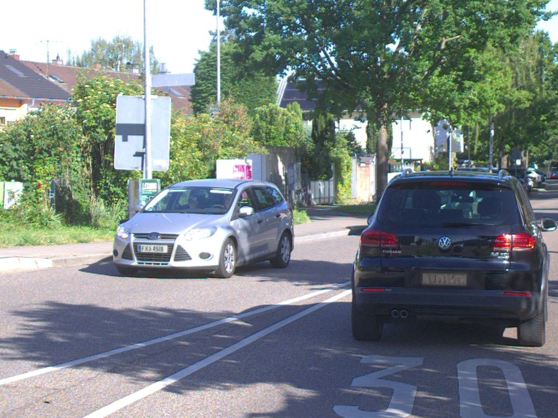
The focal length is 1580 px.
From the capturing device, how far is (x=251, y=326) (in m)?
16.2

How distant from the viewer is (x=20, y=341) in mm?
14335

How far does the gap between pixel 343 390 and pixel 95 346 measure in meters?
3.36

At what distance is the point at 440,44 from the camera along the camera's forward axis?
191ft

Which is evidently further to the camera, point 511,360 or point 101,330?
point 101,330

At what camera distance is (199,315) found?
56.1 ft

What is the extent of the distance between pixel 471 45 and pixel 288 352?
46.9 m

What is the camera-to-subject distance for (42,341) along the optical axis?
14.4 m

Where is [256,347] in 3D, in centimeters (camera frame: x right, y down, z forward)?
(-20, 123, 1427)

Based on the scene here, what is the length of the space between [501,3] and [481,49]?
3760 mm

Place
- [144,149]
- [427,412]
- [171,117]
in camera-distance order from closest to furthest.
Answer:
1. [427,412]
2. [171,117]
3. [144,149]

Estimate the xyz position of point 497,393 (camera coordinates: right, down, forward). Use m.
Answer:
(1.58, 1.32, 11.43)

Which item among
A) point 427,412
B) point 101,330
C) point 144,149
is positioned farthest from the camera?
point 144,149

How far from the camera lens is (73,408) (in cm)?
1025

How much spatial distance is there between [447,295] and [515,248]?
0.73 metres

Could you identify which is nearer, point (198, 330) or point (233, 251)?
point (198, 330)

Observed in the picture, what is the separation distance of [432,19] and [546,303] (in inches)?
1740

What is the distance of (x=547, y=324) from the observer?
14546mm

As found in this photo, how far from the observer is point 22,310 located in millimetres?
17283

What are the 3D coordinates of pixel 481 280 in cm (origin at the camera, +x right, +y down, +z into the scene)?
(181, 63, 1414)

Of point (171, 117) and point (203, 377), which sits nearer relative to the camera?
point (203, 377)

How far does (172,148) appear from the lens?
34.7m

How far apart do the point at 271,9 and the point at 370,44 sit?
17.0ft
